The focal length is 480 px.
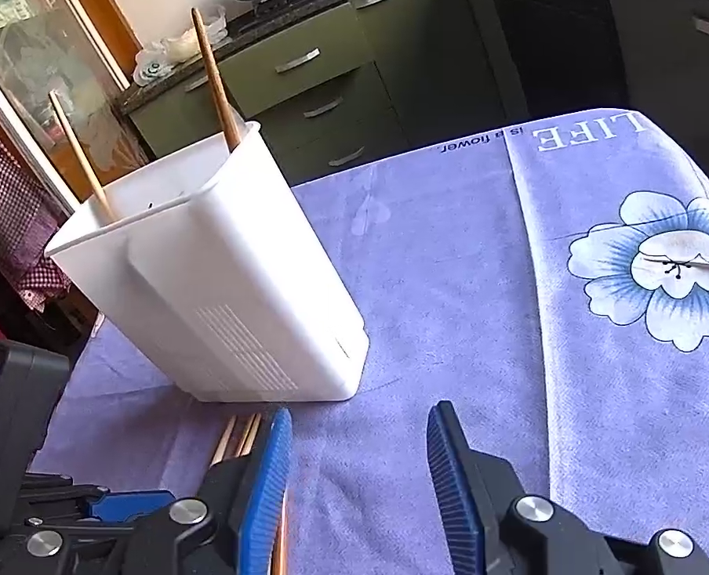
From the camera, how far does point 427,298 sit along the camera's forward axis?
12.68 inches

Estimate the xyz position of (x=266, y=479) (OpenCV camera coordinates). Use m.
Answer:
(-0.018, 0.039, 0.092)

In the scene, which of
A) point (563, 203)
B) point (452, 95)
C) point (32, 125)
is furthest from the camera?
point (452, 95)

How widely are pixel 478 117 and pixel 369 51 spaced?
54.1 centimetres

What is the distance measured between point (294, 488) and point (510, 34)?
1.418m

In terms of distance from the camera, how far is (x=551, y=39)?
102.5cm

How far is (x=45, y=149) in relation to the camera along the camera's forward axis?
1122 millimetres

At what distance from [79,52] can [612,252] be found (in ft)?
6.008

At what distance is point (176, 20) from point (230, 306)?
2131 mm

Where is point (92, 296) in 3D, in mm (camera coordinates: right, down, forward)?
(-156, 4, 259)

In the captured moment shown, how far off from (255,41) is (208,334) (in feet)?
4.861

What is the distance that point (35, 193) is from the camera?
43.54 inches

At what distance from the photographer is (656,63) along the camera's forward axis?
66.2cm

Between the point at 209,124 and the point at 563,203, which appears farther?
the point at 209,124

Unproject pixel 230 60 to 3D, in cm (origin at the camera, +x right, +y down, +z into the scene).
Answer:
(-40.5, -74.6, 142.5)

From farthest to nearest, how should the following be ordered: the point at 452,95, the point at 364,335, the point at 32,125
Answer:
the point at 452,95, the point at 32,125, the point at 364,335

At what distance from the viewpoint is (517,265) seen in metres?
0.309

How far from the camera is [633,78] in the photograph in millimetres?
767

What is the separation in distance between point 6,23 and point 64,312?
4.773 feet

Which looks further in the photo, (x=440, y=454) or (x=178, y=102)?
(x=178, y=102)

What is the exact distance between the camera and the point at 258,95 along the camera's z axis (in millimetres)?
1507

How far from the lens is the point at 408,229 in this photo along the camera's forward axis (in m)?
0.387

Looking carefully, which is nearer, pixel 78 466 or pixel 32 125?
pixel 78 466
